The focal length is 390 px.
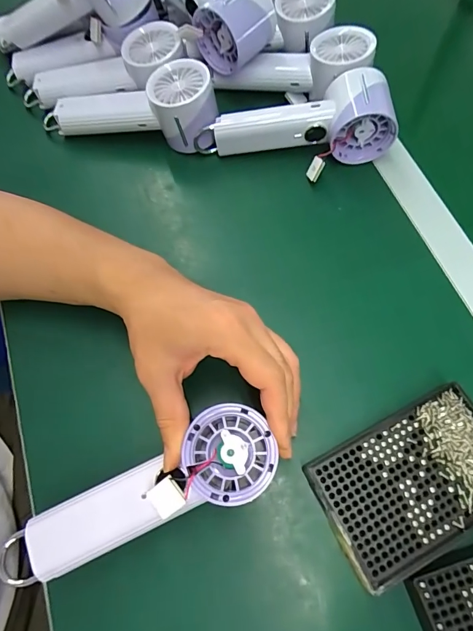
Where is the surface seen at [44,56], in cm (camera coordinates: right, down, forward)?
(-21.9, -29.4, 44.3)

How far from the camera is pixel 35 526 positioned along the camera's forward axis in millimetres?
258

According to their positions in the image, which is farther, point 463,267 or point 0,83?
point 0,83

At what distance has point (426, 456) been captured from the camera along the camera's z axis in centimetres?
28.9

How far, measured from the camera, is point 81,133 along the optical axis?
0.43 metres

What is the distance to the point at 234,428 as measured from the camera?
269mm

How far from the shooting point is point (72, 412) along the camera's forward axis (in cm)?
34.1

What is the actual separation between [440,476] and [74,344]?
31.2 centimetres

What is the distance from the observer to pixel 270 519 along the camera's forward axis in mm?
288

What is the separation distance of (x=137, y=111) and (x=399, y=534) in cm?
43.6

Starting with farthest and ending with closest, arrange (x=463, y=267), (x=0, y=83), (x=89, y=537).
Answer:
(x=0, y=83), (x=463, y=267), (x=89, y=537)

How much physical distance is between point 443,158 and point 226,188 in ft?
3.41

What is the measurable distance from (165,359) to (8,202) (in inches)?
7.79

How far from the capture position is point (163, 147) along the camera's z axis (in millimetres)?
418

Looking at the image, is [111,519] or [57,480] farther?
[57,480]

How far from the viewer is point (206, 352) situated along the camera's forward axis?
0.818ft

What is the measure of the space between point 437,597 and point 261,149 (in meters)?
0.41

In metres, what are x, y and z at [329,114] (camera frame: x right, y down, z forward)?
(0.089, -0.192, 0.371)

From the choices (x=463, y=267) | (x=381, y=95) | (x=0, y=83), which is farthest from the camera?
(x=0, y=83)

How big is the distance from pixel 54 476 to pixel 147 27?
1.445ft

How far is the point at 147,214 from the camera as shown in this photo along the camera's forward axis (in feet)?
1.26

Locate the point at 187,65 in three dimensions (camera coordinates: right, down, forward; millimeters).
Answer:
(-48, -245, 381)
